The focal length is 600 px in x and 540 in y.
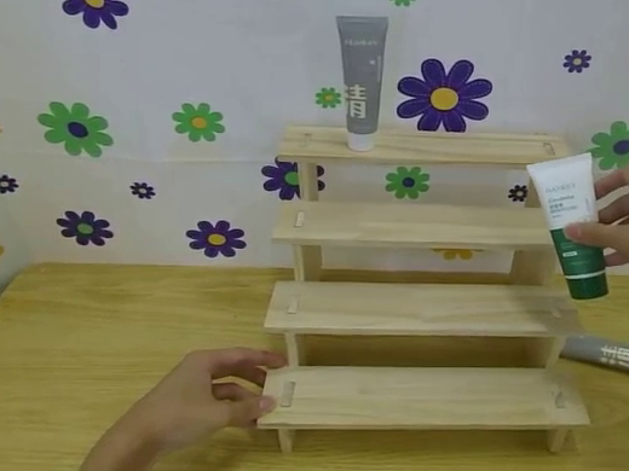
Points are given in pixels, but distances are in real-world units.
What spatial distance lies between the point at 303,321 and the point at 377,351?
0.357 feet

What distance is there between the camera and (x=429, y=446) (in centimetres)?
55.4

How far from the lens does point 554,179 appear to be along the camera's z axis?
0.468 m

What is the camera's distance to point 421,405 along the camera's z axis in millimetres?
535

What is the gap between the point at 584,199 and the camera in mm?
458

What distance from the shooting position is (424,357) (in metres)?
0.608

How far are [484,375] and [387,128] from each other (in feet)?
0.980

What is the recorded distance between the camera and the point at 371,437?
0.569 m

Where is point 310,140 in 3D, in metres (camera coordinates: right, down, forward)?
(-0.003, -0.106, 0.605)

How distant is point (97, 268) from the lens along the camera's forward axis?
0.816 meters

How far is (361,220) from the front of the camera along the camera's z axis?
60.7 centimetres

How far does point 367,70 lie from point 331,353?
32.3 cm

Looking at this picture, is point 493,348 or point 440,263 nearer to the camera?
point 493,348

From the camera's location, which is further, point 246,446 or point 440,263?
point 440,263

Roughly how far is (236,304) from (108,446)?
295mm

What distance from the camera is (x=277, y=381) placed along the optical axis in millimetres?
576

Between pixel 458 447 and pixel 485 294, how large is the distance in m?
0.160

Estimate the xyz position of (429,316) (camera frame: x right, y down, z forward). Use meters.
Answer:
(0.108, 0.086, 0.553)

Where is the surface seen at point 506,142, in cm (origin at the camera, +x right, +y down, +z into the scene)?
(19.5, -10.6, 58.3)

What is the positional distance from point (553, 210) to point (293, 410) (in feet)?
0.979
